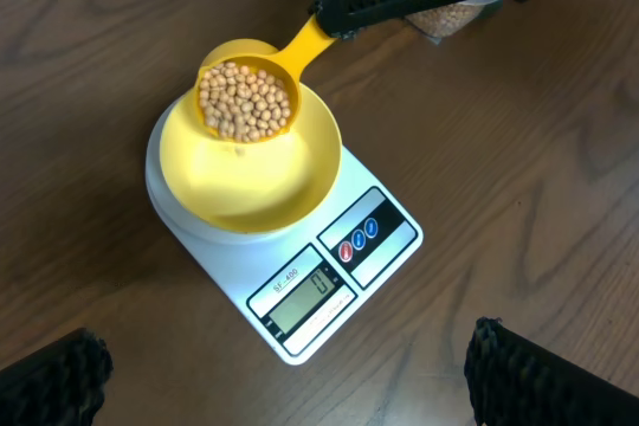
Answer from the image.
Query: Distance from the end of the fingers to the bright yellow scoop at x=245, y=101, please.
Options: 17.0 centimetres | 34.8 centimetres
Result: 17.0 centimetres
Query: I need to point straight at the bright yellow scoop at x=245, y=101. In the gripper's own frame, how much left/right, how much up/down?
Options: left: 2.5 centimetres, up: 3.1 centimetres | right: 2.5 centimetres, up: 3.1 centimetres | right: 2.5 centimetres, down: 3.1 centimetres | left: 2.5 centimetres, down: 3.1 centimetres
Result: left: 2.5 centimetres, up: 3.1 centimetres
